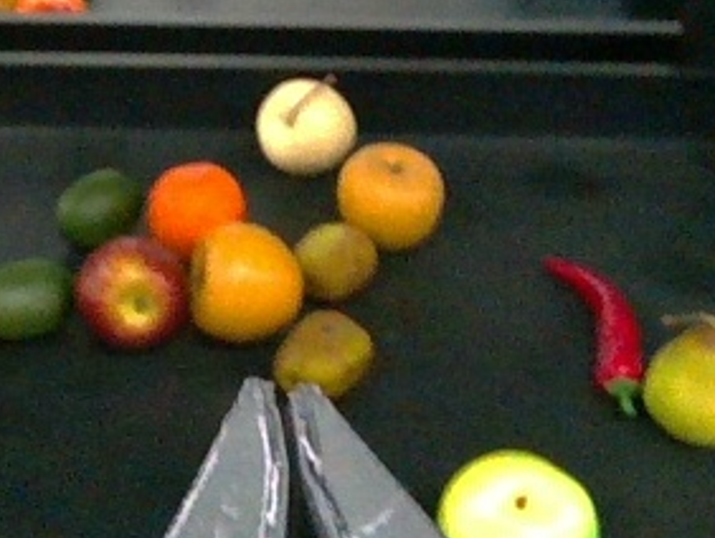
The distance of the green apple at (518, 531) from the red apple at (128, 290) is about 12.1 inches.
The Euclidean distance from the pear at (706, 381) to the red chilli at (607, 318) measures 4.3 inches.
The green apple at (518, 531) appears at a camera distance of 23.0 inches.
